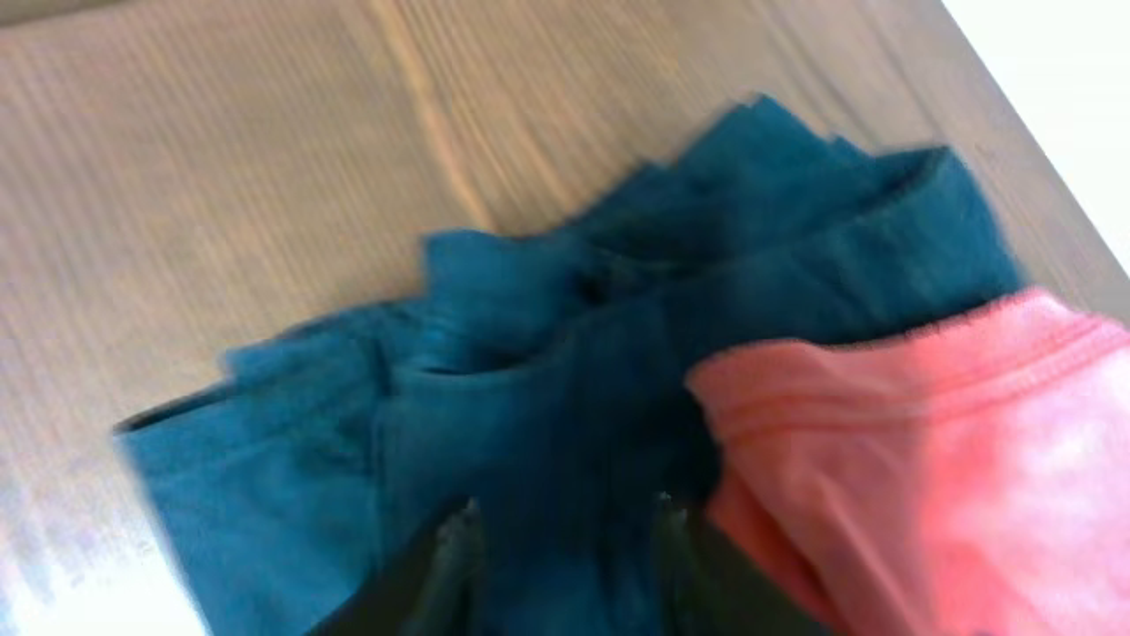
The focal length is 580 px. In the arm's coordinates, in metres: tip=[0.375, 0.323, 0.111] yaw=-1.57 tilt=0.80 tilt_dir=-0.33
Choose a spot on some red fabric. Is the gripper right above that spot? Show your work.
Red fabric: pixel (1007, 387)
Going straight down, the gripper lands at: (461, 504)
Offset right in the picture ~ 0.128 m
Offset up in the picture ~ 0.032 m
Picture right, in the arm's axes = (cos(yaw), sin(yaw)) = (cos(-1.57), sin(-1.57)) = (0.001, -1.000)
Picture up, in the arm's axes = (-sin(yaw), cos(yaw)) = (1.000, 0.001)
Move = offset right * picture right + offset up * picture up = 0.128 * (0.001, -1.000) + 0.032 * (1.000, 0.001) = (0.032, -0.128) m
Goal = tip + move = (0.375, 0.323) + (0.032, -0.128) = (0.407, 0.195) m
Length of the move = sqrt(0.032**2 + (-0.128)**2) = 0.132 m
Lined up (within 0.02 m)? 0.132 >= 0.02, so no
